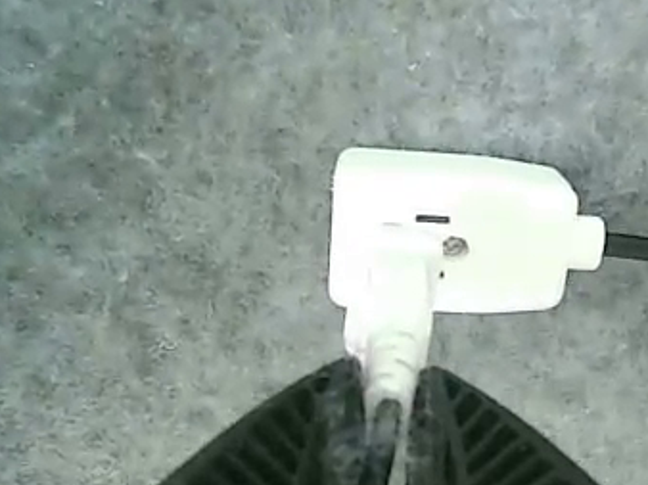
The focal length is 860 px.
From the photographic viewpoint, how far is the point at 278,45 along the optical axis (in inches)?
7.03

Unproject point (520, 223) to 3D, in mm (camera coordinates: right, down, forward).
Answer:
(39, -4, 168)

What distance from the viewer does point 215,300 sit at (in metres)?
0.206

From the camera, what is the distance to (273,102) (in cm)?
18.4

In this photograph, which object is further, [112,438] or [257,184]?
[112,438]

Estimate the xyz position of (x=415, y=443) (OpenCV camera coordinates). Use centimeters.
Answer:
(1.3, 2.8, 12.1)

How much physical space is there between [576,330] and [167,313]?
0.312 feet

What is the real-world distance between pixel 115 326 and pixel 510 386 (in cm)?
9.4

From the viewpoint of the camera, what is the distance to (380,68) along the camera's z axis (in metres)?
0.177

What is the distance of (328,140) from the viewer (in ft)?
0.609

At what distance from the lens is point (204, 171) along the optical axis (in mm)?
192

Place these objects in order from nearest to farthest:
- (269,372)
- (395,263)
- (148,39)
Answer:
(395,263) < (148,39) < (269,372)

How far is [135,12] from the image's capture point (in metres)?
0.180

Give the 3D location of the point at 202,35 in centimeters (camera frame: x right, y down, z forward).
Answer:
(-2.4, -4.1, 18.0)

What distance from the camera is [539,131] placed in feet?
0.583

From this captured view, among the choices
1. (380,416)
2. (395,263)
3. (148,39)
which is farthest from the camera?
(148,39)

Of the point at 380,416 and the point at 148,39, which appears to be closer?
the point at 380,416

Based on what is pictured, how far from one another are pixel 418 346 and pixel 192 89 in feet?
0.255

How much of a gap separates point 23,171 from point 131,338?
0.045 m

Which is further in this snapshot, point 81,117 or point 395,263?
point 81,117

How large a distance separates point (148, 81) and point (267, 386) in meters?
0.077

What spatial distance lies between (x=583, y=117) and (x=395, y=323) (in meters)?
0.065

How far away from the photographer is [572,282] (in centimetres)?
19.1
